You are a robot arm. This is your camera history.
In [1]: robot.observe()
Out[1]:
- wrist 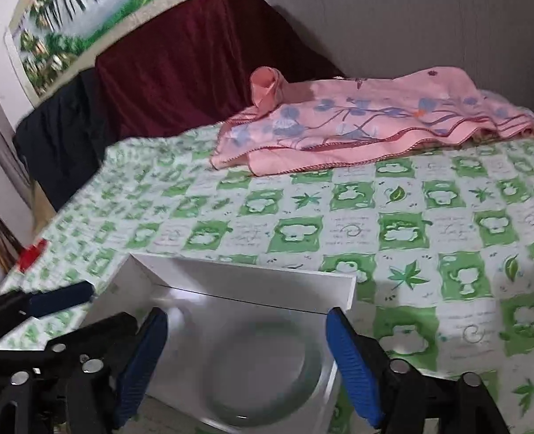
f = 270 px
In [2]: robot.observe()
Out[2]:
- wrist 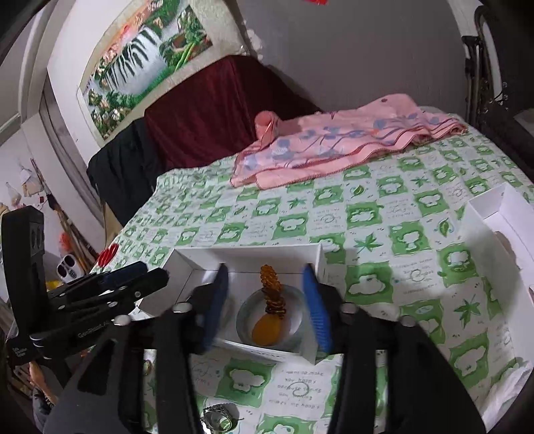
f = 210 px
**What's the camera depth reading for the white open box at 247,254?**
204mm from the camera.

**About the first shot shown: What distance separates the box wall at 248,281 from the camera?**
It's roughly 173mm from the lens.

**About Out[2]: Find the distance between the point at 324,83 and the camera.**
The camera is 553mm from the point at 324,83.

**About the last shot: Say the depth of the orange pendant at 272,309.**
168mm from the camera.

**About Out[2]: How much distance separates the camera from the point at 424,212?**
Depth: 188mm.

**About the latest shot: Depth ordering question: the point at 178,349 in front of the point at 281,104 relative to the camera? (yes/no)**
Yes.

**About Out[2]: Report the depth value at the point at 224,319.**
Depth: 193mm.

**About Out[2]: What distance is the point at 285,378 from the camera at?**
Close to 126mm.

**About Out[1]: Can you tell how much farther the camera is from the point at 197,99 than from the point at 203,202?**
The point at 197,99 sits 203mm further back.

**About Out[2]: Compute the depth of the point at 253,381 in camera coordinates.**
131mm, roughly.

